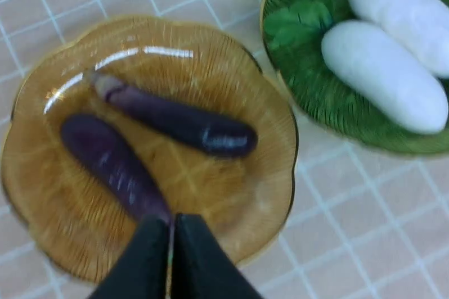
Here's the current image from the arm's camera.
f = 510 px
Query: what depth is the amber plate at (177, 58) at
Give it in mm. Format: JSON
Result: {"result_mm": 466}
Query: Find the distance between the eggplant at (205, 130) and the camera. Give it in mm. Format: JSON
Result: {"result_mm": 414}
Query: What's the real length of the eggplant at (205, 130), longest dimension in mm? Format: JSON
Result: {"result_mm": 145}
